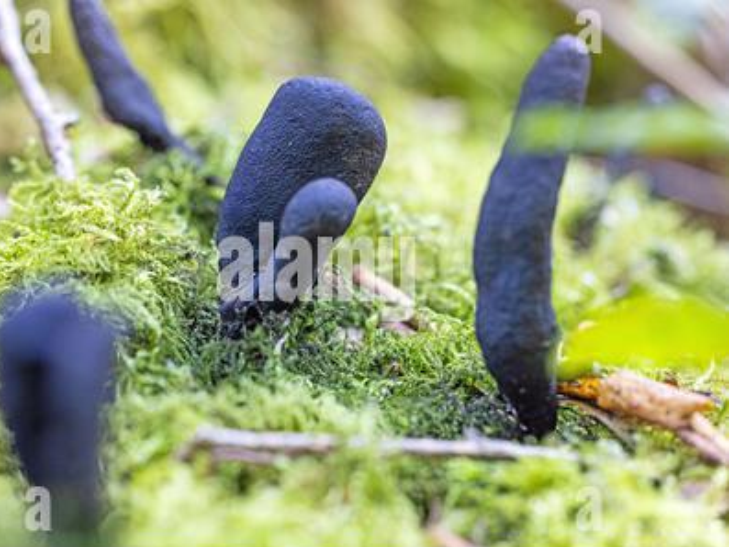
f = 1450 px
Tell me how wide the slender black fungus @ 526,248 is.
[A] 0.5 inches
[B] 0.9 inches
[A] 0.5 inches

I want to know how far the dry leaf @ 650,401 is from the camera.
[A] 38.4 inches
[B] 4.7 inches
[C] 19.0 inches
[D] 9.4 inches
[D] 9.4 inches

how long is the slender black fungus @ 526,248
[A] 2.4 inches
[B] 3.3 inches
[A] 2.4 inches

distance from camera to the wood debris @ 329,443?
[A] 4.9 inches
[B] 8.5 inches
[B] 8.5 inches

How long is the wood debris @ 329,443 at its longest point?
[A] 9.4 inches
[B] 2.3 inches
[C] 4.6 inches
[B] 2.3 inches

From the camera, how far is the slender black fungus @ 526,248?
[A] 2.4 inches
[B] 5.7 inches
[C] 8.8 inches
[D] 3.7 inches
[C] 8.8 inches

